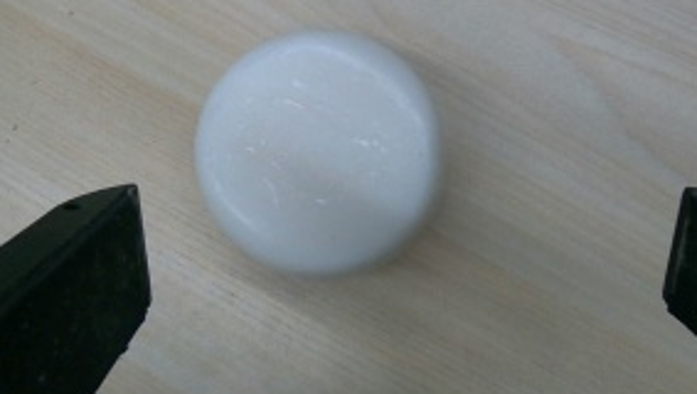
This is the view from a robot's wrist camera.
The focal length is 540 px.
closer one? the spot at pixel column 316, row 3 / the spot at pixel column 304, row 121 The spot at pixel column 304, row 121, it seems.
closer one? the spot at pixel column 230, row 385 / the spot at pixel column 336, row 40 The spot at pixel column 336, row 40, it seems.
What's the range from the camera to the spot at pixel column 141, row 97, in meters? I'd say 0.180 meters.
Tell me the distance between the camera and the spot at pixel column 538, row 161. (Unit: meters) 0.164 meters or so.
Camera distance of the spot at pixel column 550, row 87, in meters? The camera is 0.164 meters from the spot at pixel column 550, row 87.
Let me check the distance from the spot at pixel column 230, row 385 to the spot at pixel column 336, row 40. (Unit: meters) ~0.112 meters
